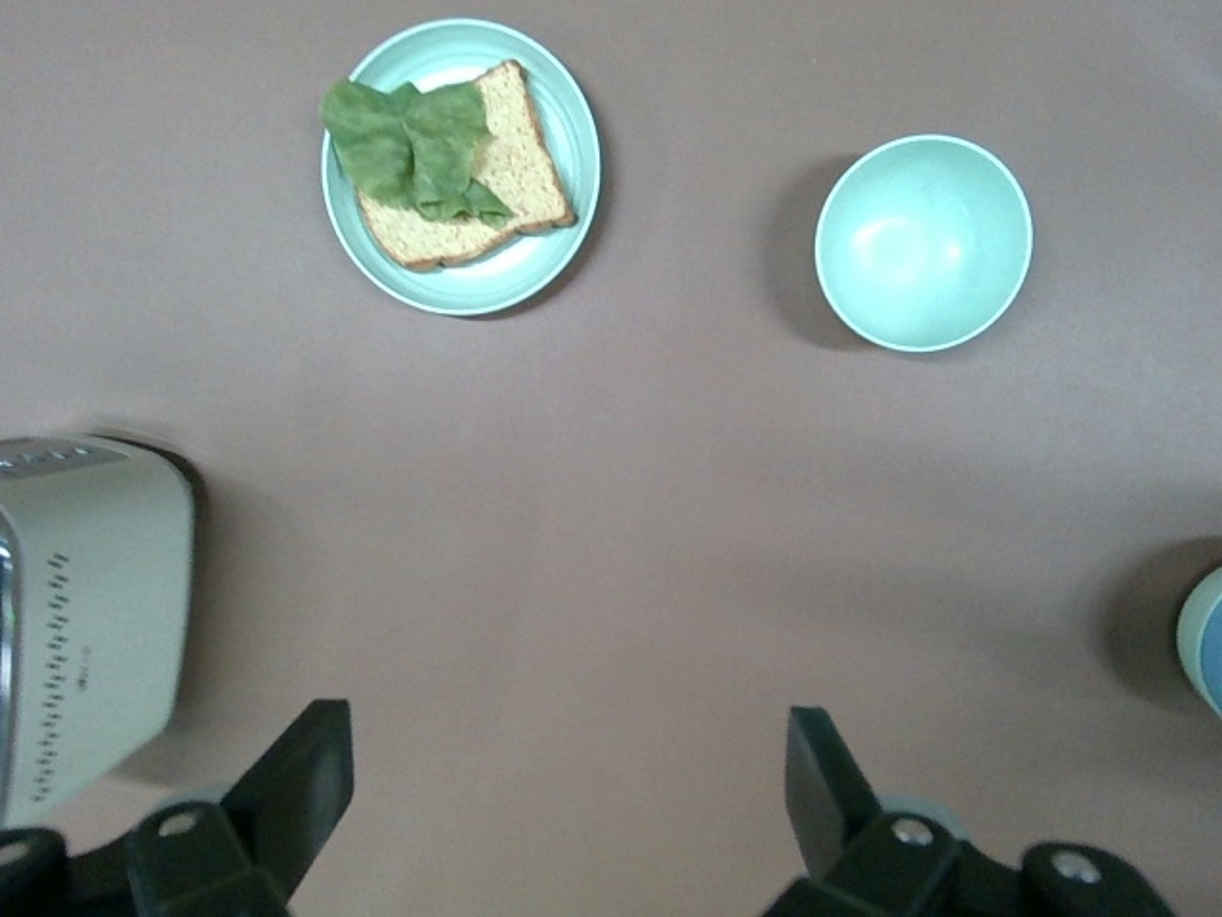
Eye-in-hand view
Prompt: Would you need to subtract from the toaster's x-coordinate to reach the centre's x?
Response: no

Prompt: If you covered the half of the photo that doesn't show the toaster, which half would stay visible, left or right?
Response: left

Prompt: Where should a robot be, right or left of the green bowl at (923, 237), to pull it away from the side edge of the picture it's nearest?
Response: left

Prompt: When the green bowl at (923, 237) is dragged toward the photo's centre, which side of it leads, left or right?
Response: left

